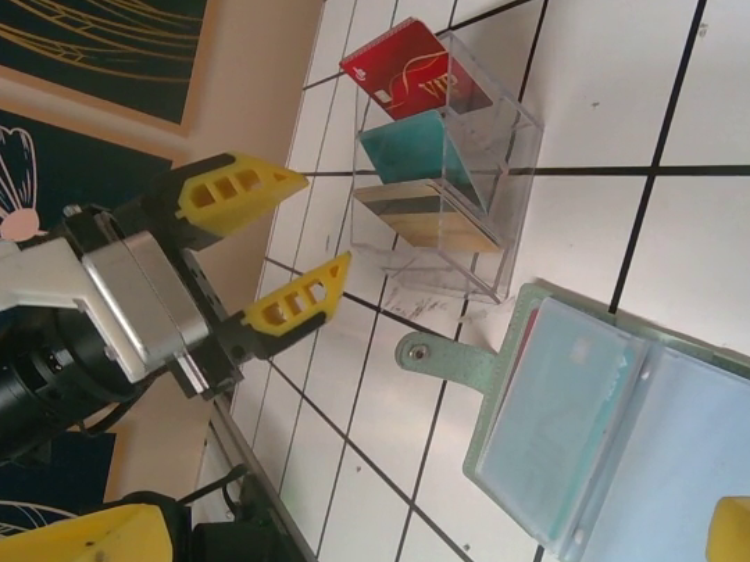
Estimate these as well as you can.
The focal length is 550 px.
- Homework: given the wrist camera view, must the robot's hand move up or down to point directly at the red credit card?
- Up, in its own frame.
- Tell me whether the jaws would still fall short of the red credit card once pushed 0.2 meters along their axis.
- yes
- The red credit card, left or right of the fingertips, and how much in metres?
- Best guess: 0.013 meters left.
